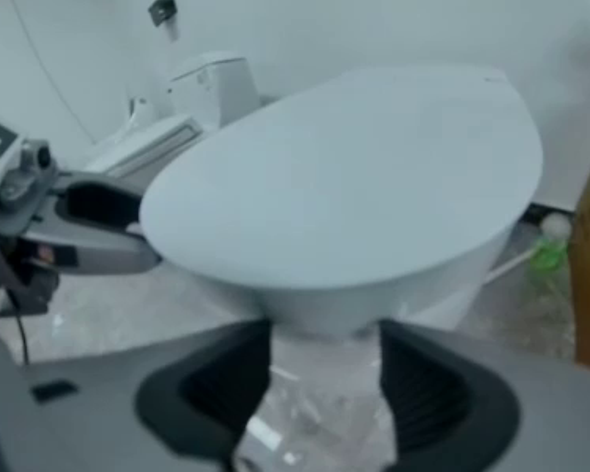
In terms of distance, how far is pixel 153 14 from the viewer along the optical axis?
0.960 m

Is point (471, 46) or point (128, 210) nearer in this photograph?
point (128, 210)

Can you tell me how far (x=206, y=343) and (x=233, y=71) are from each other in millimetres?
921

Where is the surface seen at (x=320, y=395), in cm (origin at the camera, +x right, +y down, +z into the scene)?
(4.7, 34.4, 46.6)

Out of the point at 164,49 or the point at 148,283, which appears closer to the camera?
the point at 148,283

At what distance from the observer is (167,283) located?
2.743ft

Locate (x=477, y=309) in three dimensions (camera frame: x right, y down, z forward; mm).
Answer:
(459, 202, 500)

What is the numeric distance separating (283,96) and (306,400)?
1.084 metres

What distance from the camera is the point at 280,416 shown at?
45.3 cm

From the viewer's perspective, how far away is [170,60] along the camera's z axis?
1.286 m

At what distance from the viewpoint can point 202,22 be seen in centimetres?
92.1

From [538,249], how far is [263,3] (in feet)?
4.322

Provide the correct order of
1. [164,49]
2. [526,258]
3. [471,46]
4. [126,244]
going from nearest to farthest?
[126,244], [471,46], [526,258], [164,49]

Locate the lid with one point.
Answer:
(354,180)

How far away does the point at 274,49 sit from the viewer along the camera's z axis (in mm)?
805

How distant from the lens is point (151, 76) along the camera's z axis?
156.5 centimetres

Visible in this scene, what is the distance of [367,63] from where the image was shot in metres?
0.634

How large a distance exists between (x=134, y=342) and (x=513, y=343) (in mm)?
1045
